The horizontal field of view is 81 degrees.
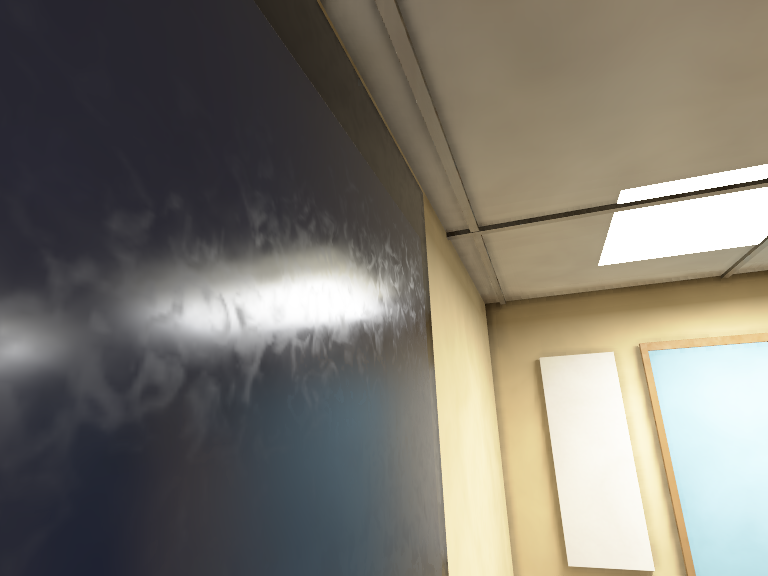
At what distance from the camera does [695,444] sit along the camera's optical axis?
2.001 m

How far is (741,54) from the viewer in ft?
2.802

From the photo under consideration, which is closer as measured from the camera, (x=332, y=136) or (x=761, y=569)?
(x=332, y=136)

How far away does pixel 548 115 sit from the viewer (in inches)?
39.52

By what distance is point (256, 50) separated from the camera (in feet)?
1.248

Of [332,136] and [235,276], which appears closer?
[235,276]

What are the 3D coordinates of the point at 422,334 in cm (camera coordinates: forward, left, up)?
(79.7, -6.9, -8.3)

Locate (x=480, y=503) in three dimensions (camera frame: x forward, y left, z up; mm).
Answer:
(1519, -328, -731)

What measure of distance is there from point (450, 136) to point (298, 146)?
2.340ft

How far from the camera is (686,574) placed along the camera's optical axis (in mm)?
1917

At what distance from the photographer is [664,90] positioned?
0.940m

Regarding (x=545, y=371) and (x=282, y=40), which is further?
(x=545, y=371)

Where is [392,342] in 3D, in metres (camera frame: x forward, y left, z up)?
(0.628, -0.012, -0.076)

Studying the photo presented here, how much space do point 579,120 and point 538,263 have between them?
969 millimetres

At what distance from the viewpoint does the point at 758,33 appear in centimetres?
80.8

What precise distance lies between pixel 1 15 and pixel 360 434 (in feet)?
1.383

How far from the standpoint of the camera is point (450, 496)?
111.8 centimetres

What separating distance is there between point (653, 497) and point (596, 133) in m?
1.778

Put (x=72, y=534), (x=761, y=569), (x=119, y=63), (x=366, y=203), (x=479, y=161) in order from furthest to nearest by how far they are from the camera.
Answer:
(x=761, y=569) > (x=479, y=161) > (x=366, y=203) > (x=119, y=63) > (x=72, y=534)

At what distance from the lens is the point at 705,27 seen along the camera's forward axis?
792 mm

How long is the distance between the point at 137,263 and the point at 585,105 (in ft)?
3.316

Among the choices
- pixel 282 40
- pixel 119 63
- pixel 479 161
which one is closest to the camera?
pixel 119 63

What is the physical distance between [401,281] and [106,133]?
0.519 metres
